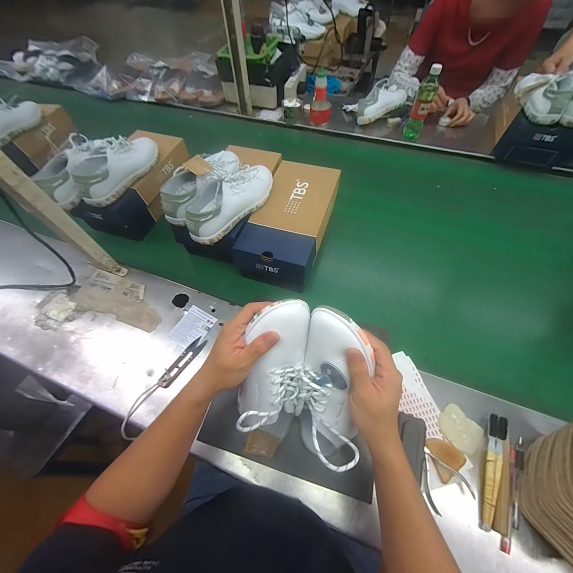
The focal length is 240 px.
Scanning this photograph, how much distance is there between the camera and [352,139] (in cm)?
91.9

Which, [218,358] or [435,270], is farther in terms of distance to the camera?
[435,270]

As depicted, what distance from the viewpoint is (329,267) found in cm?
64.9

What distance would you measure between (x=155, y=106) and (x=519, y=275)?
5.016 ft

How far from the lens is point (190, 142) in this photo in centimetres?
112.7

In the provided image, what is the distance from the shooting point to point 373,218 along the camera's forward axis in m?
0.74

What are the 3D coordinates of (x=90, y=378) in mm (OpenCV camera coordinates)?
(-408, 192, 508)

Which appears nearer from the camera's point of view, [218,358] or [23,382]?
[218,358]

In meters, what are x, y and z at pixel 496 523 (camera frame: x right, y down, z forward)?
(0.320, 0.361, 0.369)

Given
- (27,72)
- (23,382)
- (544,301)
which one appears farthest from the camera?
(27,72)

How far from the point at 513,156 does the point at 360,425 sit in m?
1.05

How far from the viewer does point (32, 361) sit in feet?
1.75

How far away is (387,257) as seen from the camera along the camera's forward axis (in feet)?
2.13

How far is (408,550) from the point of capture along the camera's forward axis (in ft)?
0.83

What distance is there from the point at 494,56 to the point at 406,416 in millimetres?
1395

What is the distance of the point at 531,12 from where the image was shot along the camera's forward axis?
849 mm

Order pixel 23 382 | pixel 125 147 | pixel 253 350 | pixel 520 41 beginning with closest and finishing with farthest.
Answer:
pixel 253 350 < pixel 125 147 < pixel 23 382 < pixel 520 41

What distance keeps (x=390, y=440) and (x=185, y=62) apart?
5.323 ft

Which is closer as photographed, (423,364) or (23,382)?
(423,364)

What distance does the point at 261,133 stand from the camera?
101.7 centimetres

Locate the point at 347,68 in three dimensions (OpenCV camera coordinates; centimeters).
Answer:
(31.3, -111.7, 124.4)

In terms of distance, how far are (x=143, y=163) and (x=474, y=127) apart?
1.34 m

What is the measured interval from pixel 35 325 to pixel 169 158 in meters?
0.55
